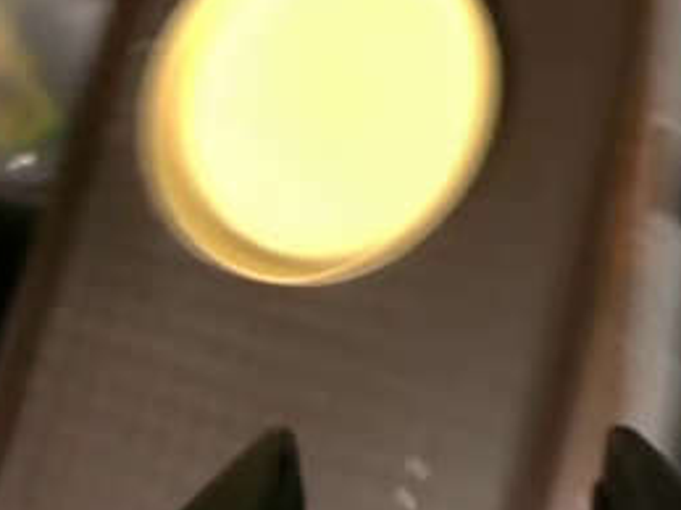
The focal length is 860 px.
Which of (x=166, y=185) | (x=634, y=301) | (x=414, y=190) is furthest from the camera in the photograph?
(x=166, y=185)

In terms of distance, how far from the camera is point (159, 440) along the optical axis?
453mm

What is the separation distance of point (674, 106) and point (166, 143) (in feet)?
0.881

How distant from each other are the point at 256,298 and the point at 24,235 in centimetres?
14.8

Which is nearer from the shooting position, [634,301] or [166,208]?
[634,301]

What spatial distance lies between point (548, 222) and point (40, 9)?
32.0 cm

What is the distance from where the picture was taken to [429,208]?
1.292 ft

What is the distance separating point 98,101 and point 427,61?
199mm

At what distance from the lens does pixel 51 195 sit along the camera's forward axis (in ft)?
1.624

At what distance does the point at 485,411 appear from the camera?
0.381m

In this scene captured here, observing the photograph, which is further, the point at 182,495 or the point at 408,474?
the point at 182,495

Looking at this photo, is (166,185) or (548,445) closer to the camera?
(548,445)

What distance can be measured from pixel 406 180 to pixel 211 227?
0.106m

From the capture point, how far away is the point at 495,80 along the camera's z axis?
0.398 metres

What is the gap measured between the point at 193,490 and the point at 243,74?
0.213 m

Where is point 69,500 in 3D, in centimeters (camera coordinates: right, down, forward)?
(-13.9, 12.6, 47.2)

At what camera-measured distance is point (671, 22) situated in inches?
11.57

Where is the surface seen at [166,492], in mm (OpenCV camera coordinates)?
(-85, 117, 447)

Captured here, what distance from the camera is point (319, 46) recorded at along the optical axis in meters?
0.440

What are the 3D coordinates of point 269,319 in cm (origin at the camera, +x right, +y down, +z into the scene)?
(-3.4, 3.1, 43.6)

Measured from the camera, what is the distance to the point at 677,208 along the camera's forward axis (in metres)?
0.284

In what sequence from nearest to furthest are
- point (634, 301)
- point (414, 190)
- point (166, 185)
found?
1. point (634, 301)
2. point (414, 190)
3. point (166, 185)

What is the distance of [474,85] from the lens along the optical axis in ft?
1.280
